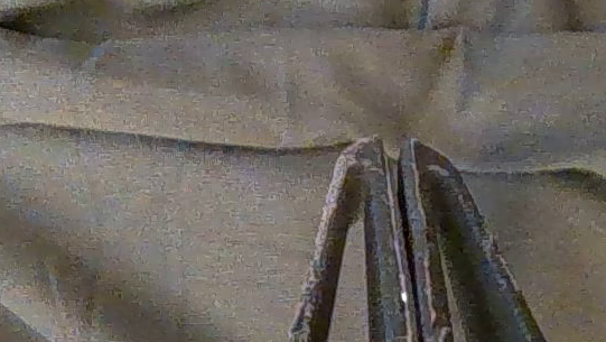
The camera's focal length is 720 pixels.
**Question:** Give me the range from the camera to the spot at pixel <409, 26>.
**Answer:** Its depth is about 14.4 cm.

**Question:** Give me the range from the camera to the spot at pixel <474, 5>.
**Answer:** Its depth is about 13.9 cm.

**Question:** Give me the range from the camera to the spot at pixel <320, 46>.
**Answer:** Its depth is about 14.4 cm.

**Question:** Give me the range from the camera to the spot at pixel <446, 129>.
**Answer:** Its depth is about 13.8 cm.

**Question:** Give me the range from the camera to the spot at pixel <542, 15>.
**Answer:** Its depth is about 13.2 cm.

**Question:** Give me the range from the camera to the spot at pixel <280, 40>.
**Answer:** Its depth is about 14.6 cm.

